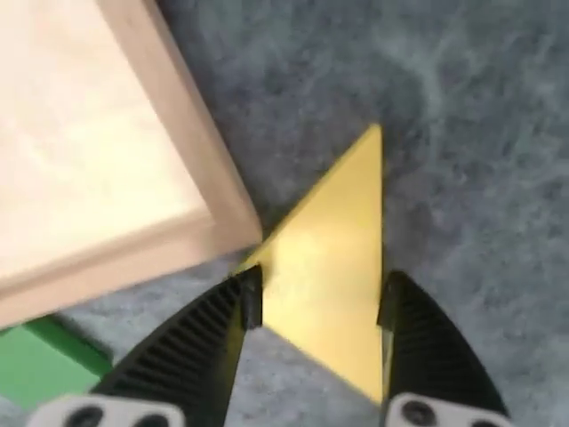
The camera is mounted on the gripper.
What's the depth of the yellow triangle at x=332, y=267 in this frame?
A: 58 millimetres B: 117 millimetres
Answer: B
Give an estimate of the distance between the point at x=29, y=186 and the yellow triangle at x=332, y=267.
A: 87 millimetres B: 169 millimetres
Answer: A
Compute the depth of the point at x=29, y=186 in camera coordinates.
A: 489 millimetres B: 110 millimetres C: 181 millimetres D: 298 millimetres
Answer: B
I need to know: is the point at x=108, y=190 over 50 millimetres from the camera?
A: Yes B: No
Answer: A
